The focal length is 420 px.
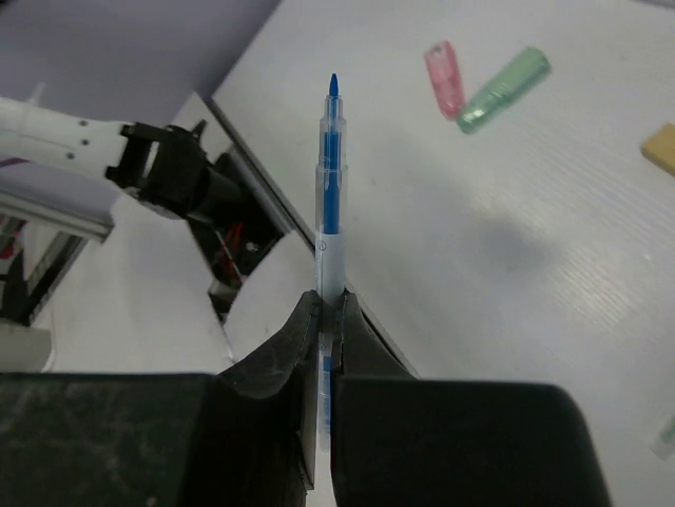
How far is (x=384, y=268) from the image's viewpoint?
37.4cm

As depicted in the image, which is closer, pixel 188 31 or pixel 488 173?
pixel 488 173

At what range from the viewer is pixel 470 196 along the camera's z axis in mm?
344

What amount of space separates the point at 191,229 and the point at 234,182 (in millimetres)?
122

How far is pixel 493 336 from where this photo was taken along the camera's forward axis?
301mm

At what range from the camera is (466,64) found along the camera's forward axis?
15.26 inches

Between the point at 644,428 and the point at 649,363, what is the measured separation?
0.120 ft

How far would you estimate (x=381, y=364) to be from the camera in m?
0.083

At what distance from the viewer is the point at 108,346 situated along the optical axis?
61.7cm

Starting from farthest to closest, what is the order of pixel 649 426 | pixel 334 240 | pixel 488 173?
pixel 488 173
pixel 649 426
pixel 334 240

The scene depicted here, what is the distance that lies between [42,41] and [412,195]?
0.553 metres

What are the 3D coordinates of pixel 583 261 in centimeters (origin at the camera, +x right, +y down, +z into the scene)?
(16.2, 0.7, 28.0)

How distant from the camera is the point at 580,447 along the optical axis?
31mm

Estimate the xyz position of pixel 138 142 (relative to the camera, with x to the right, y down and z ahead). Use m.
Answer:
(-0.207, -0.108, 0.410)

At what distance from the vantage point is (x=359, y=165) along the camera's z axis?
1.413 ft

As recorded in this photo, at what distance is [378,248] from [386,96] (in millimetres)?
170

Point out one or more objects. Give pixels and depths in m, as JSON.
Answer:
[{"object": "blue pen", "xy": [331, 191], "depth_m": 0.126}]

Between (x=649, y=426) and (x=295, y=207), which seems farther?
(x=295, y=207)
